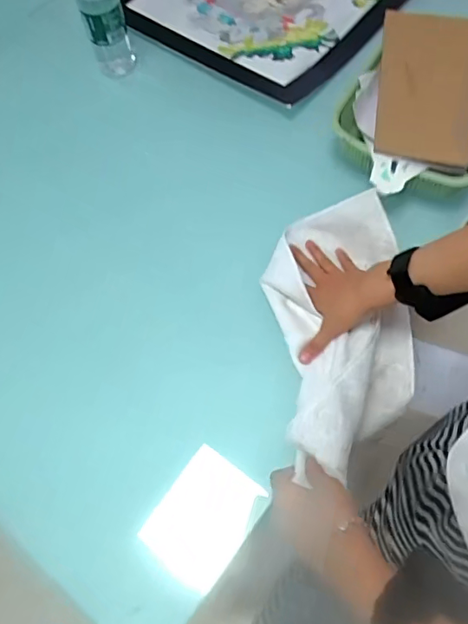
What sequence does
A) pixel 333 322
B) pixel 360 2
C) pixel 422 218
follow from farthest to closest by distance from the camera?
1. pixel 360 2
2. pixel 422 218
3. pixel 333 322

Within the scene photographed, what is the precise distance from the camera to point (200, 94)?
88.4 centimetres

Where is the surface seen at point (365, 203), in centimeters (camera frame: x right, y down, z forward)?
(17.4, -14.4, 68.2)

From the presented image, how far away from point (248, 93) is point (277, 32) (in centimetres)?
17.5

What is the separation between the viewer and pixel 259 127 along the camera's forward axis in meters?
0.876

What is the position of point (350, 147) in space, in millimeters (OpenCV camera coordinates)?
(164, -231, 721)

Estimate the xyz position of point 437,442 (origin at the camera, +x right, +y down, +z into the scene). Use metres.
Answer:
(0.211, 0.135, 0.549)

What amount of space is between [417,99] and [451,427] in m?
0.585

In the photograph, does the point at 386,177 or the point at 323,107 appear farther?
the point at 323,107

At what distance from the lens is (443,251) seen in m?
0.469

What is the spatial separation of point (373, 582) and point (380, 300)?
0.930ft

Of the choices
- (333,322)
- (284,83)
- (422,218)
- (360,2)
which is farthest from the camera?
(360,2)

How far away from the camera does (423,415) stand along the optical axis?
4.337 ft

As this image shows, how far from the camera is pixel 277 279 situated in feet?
2.268

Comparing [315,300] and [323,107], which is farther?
[323,107]

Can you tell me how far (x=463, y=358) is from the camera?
1.272 metres

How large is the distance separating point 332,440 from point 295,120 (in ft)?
1.773

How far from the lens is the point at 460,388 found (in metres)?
1.297

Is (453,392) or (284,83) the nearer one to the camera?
(284,83)

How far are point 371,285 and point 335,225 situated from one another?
0.147 m

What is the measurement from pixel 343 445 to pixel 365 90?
1.713 feet

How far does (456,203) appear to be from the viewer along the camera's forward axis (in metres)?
0.772

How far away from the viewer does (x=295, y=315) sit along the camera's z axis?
67.3 centimetres
